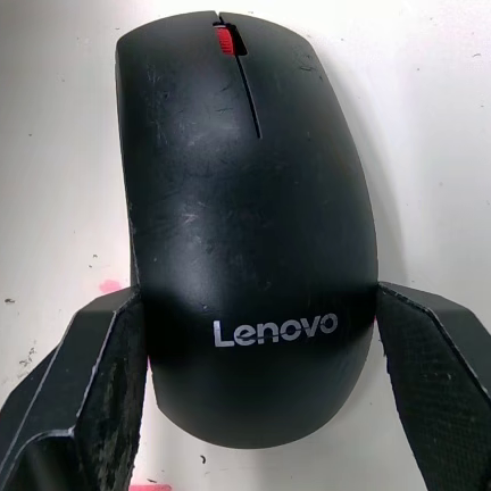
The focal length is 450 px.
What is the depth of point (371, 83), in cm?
15.7
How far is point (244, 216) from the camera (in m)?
0.098
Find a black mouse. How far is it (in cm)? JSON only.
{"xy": [256, 266], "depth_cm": 9.5}
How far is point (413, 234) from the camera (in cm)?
14.6
